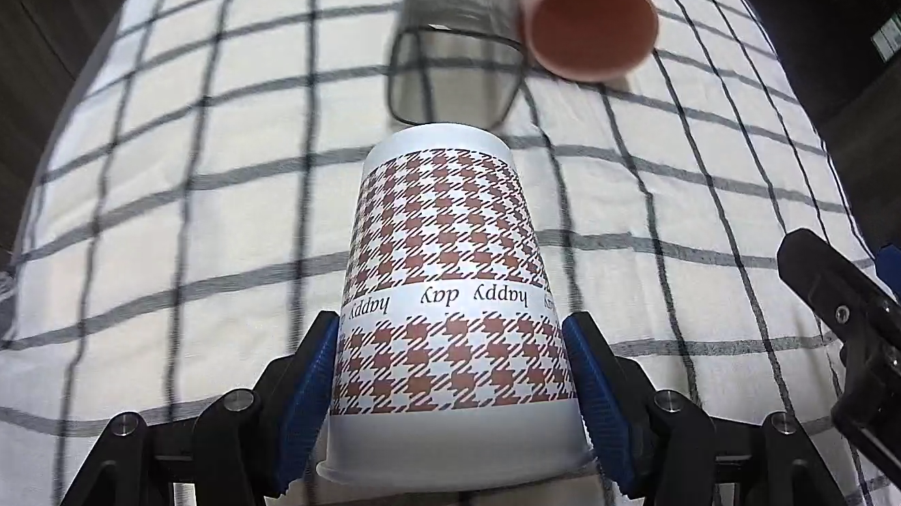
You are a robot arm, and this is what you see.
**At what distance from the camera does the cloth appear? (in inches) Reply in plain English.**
Depth: 6.5 in.

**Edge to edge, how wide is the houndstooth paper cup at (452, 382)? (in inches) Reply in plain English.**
About 2.1 in across.

